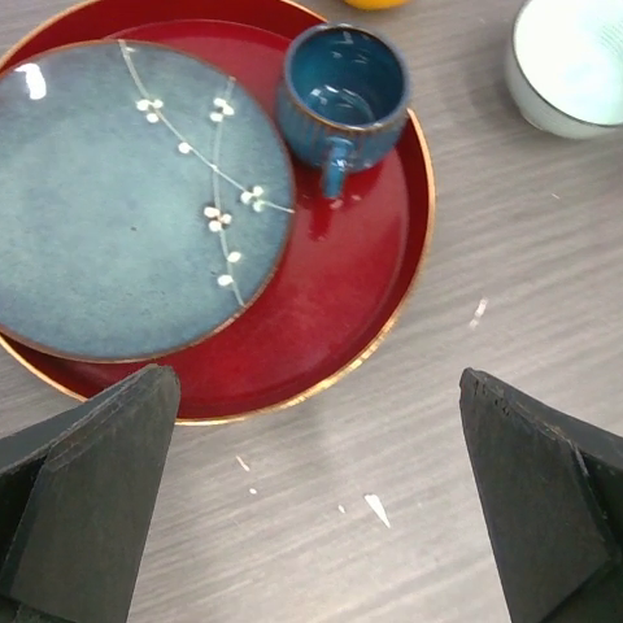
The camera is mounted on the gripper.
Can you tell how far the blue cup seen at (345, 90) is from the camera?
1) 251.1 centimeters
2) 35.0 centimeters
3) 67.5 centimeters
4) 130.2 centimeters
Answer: 2
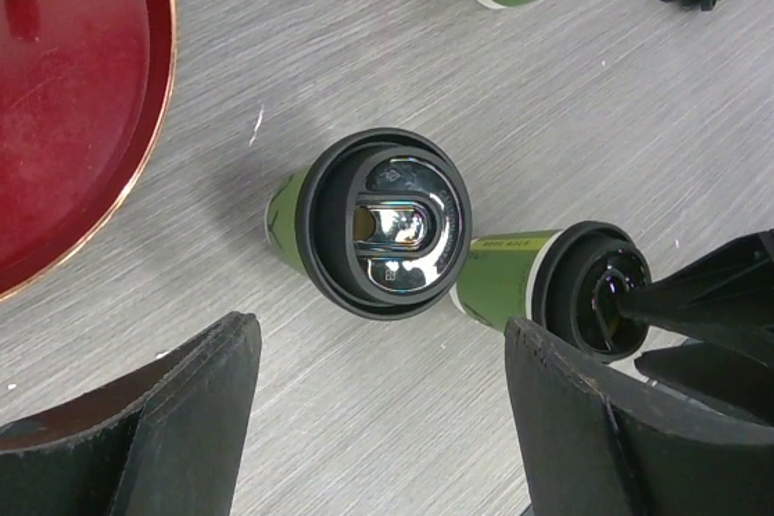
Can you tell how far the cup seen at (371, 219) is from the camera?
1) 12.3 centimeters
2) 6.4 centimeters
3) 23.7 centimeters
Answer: 3
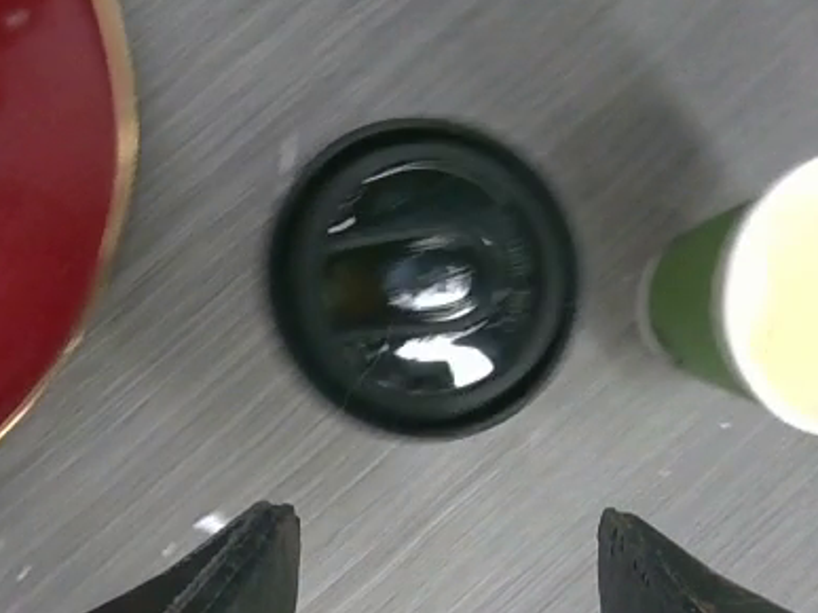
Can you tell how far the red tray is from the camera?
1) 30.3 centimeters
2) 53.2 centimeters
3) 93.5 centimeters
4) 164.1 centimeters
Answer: 1
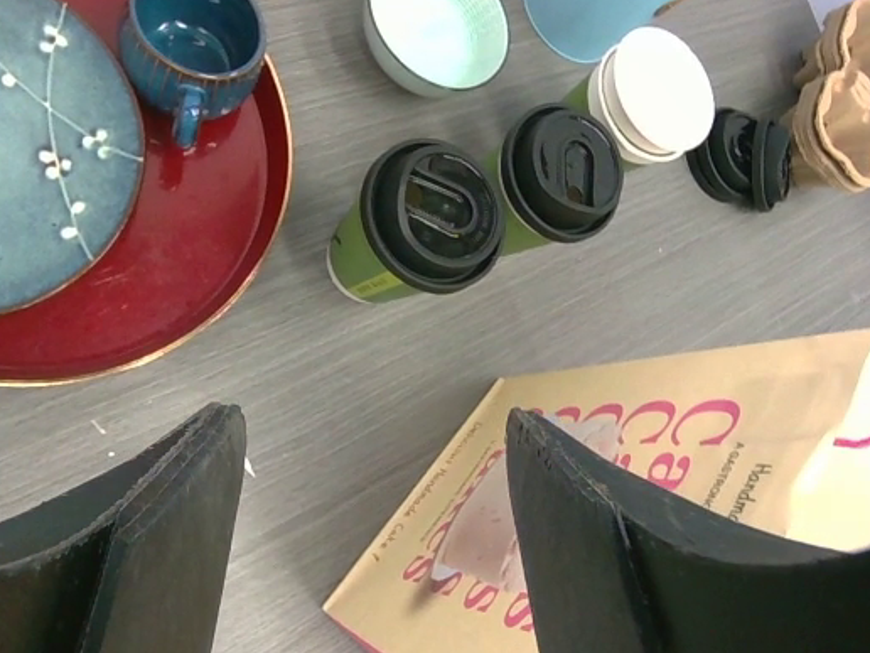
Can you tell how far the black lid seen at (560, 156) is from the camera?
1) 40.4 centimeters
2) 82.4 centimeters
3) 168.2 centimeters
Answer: 1
